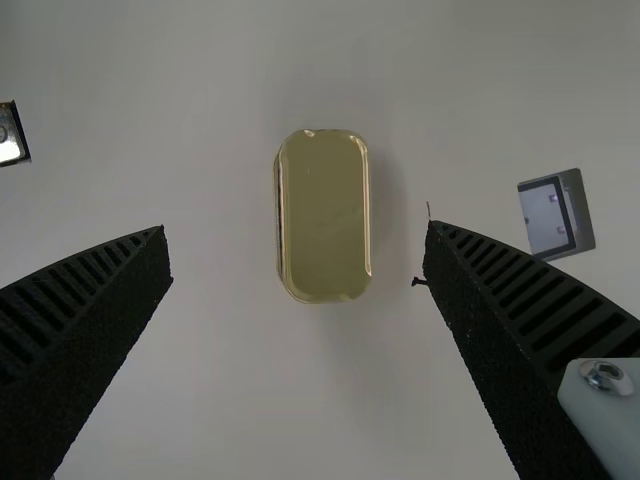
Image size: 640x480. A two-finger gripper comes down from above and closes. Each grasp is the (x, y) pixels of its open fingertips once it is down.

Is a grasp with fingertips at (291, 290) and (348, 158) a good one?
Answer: No

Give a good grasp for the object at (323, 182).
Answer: [[259, 219], [377, 217]]

